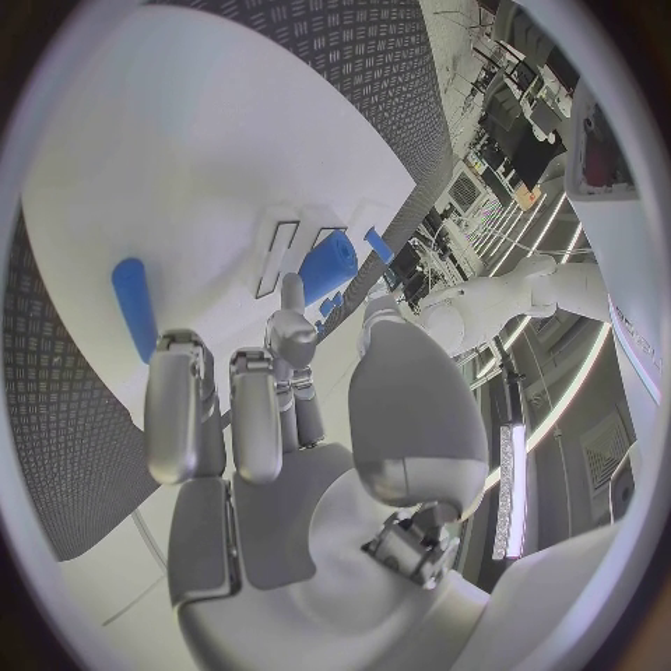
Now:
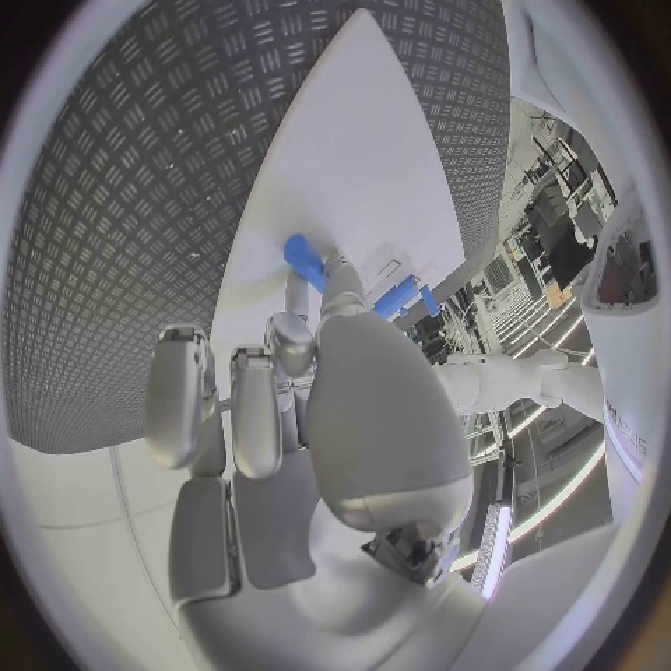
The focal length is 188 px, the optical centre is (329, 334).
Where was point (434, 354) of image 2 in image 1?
[416, 291]
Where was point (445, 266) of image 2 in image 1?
[389, 198]
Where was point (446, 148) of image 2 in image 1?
[292, 29]
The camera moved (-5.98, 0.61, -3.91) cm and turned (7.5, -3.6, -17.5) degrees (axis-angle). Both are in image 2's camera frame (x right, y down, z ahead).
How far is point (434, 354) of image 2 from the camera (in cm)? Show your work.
In image 1: (416, 291)
Lens distortion: too large to triangulate
Depth by eye ≈ 176.2 cm
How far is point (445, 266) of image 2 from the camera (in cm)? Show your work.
In image 1: (389, 198)
Lens distortion: too large to triangulate
Depth by eye ≈ 26.8 cm
